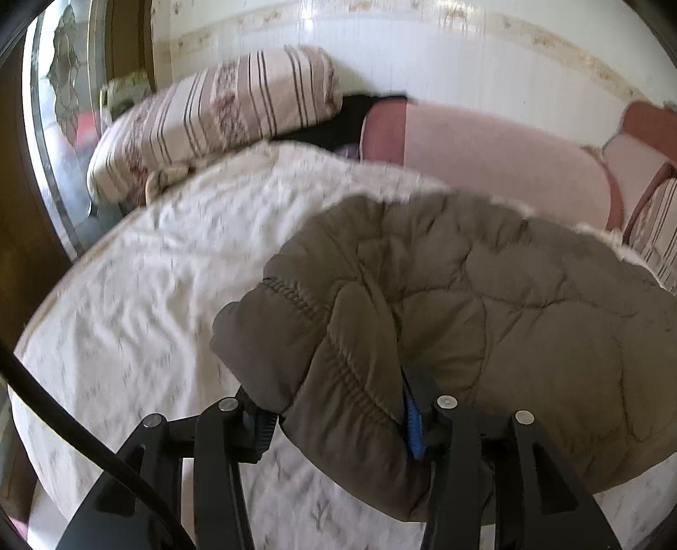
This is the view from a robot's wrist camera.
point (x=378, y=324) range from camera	113 millimeters.
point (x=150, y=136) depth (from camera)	490 millimeters.
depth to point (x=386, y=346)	104 millimeters.
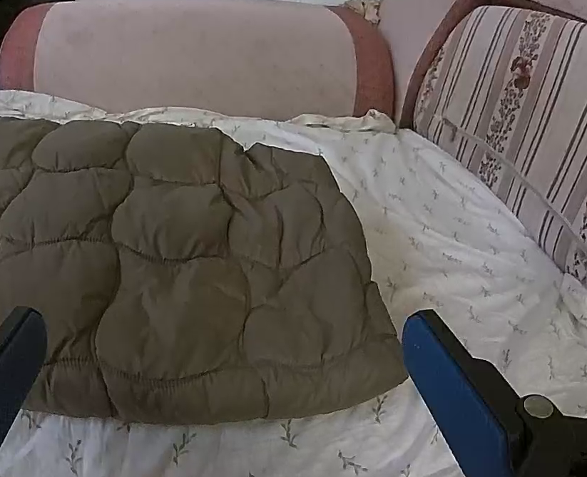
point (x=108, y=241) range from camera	307 millimeters.
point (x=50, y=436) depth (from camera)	257 millimeters.
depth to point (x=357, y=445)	310 millimeters.
